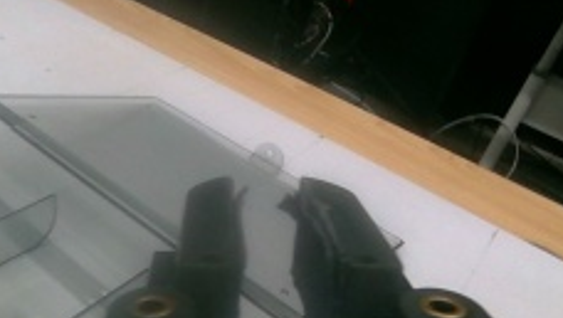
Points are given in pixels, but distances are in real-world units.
| point (228, 85) distance from point (346, 75) | 1669 mm. |
| point (309, 235) distance to camera | 93 mm. |
| which nearer point (18, 149) or point (228, 85) | Point (18, 149). |
| camera depth of point (408, 87) | 1737 mm. |
| estimated depth of point (519, 277) | 288 mm. |
| range point (18, 149) to point (408, 87) | 1601 mm. |
| point (433, 112) or point (346, 75) nearer camera | Point (433, 112). |
